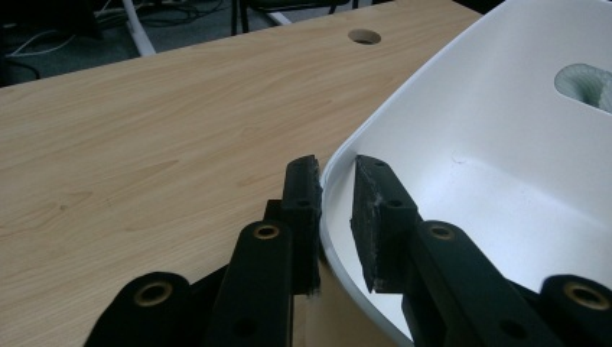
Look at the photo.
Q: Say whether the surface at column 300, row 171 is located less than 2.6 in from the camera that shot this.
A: no
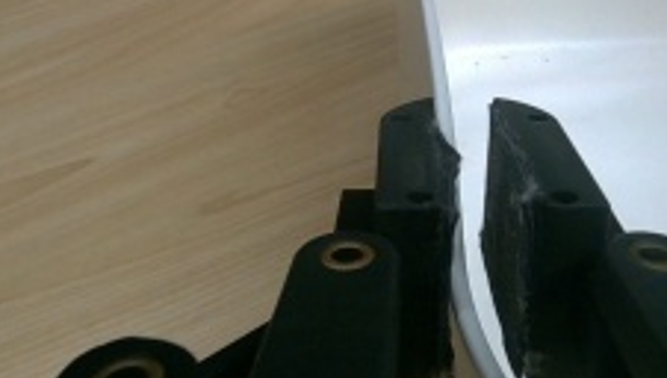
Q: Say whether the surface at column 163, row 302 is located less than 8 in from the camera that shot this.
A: no
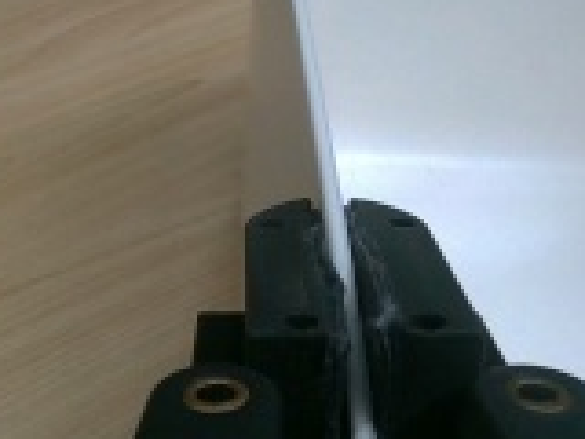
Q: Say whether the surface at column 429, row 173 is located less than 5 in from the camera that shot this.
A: no
